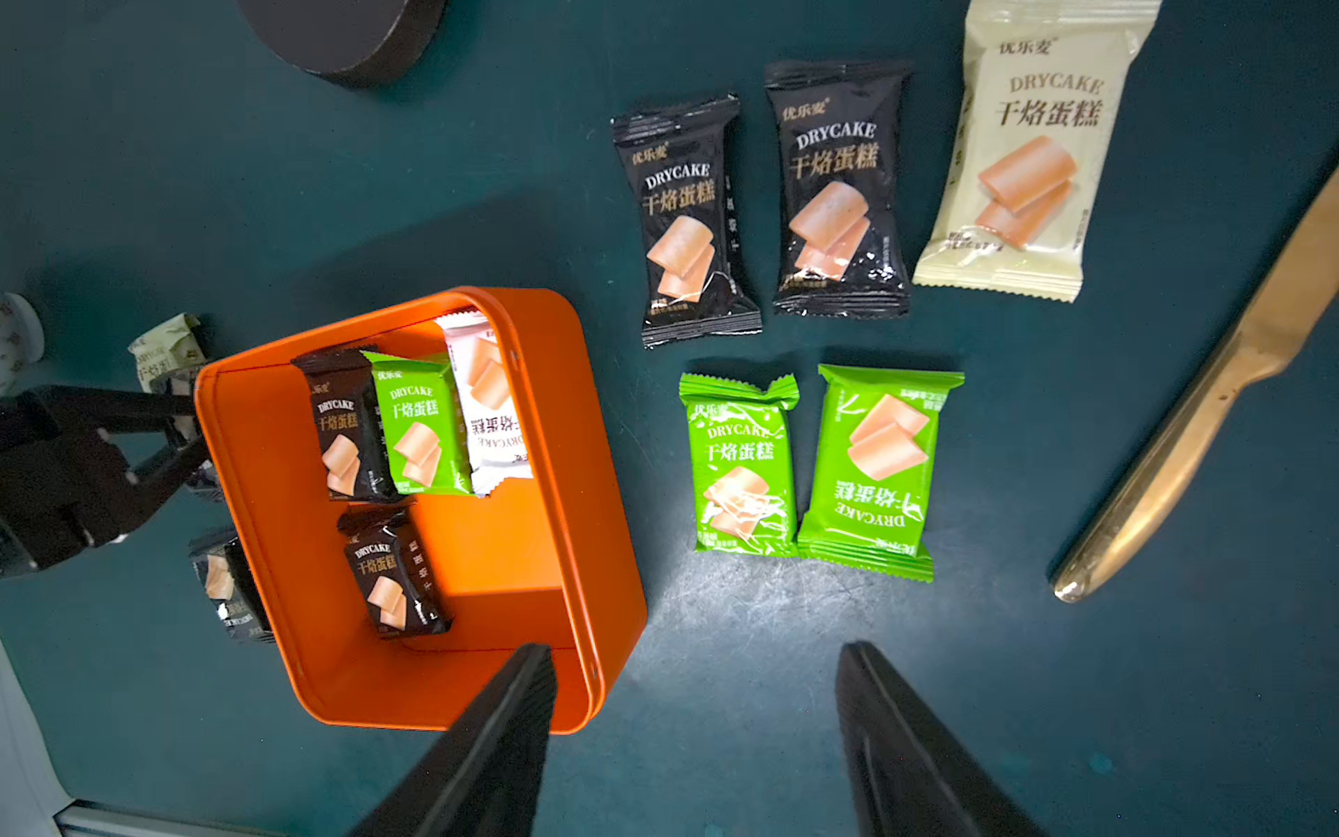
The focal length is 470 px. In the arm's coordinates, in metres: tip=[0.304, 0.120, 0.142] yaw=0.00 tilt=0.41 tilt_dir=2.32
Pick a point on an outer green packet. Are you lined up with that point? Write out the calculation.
Outer green packet: at (736, 416)
Where the gripper would land: (767, 491)
Offset right in the picture ≈ -0.014 m
Offset up in the picture ≈ 0.031 m
Picture right, in the arm's axes = (cos(yaw), sin(yaw)) = (cos(0.00), sin(0.00)) = (1.000, 0.000)
Picture up, in the arm's axes = (-sin(yaw), cos(yaw)) = (0.000, 1.000)
Move = offset right * picture right + offset up * picture up = -0.014 * (1.000, 0.000) + 0.031 * (0.000, 1.000) = (-0.014, 0.031) m
Goal = tip + move = (0.304, 0.120) + (-0.014, 0.031) = (0.290, 0.151) m
Distance to move = sqrt((-0.014)^2 + 0.031^2) = 0.034 m
Lined up (within 0.02 m)? 0.034 >= 0.02, so no
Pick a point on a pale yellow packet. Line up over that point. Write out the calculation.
Pale yellow packet: at (1048, 54)
Where the gripper would land: (767, 491)
Offset right in the picture ≈ 0.086 m
Offset up in the picture ≈ 0.150 m
Picture right, in the arm's axes = (cos(yaw), sin(yaw)) = (cos(0.00), sin(0.00)) = (1.000, 0.000)
Picture up, in the arm's axes = (-sin(yaw), cos(yaw)) = (0.000, 1.000)
Move = offset right * picture right + offset up * picture up = 0.086 * (1.000, 0.000) + 0.150 * (0.000, 1.000) = (0.086, 0.150) m
Goal = tip + move = (0.304, 0.120) + (0.086, 0.150) = (0.390, 0.270) m
Distance to move = sqrt(0.086^2 + 0.150^2) = 0.173 m
Lined up before moving (within 0.02 m)? 0.173 >= 0.02, so no
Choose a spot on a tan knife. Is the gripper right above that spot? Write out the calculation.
Tan knife: at (1151, 489)
Where the gripper would land: (767, 491)
Offset right in the picture ≈ 0.139 m
Offset up in the picture ≈ 0.012 m
Picture right, in the arm's axes = (cos(yaw), sin(yaw)) = (cos(0.00), sin(0.00)) = (1.000, 0.000)
Picture up, in the arm's axes = (-sin(yaw), cos(yaw)) = (0.000, 1.000)
Move = offset right * picture right + offset up * picture up = 0.139 * (1.000, 0.000) + 0.012 * (0.000, 1.000) = (0.139, 0.012) m
Goal = tip + move = (0.304, 0.120) + (0.139, 0.012) = (0.443, 0.132) m
Distance to move = sqrt(0.139^2 + 0.012^2) = 0.140 m
Lined up (within 0.02 m)? 0.140 >= 0.02, so no
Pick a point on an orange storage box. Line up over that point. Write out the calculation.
Orange storage box: at (527, 550)
Where the gripper would land: (767, 491)
Offset right in the picture ≈ -0.135 m
Offset up in the picture ≈ -0.050 m
Picture right, in the arm's axes = (cos(yaw), sin(yaw)) = (cos(0.00), sin(0.00)) = (1.000, 0.000)
Picture up, in the arm's axes = (-sin(yaw), cos(yaw)) = (0.000, 1.000)
Move = offset right * picture right + offset up * picture up = -0.135 * (1.000, 0.000) + (-0.050) * (0.000, 1.000) = (-0.135, -0.050) m
Goal = tip + move = (0.304, 0.120) + (-0.135, -0.050) = (0.169, 0.070) m
Distance to move = sqrt((-0.135)^2 + (-0.050)^2) = 0.144 m
Lined up before moving (within 0.02 m)? 0.144 >= 0.02, so no
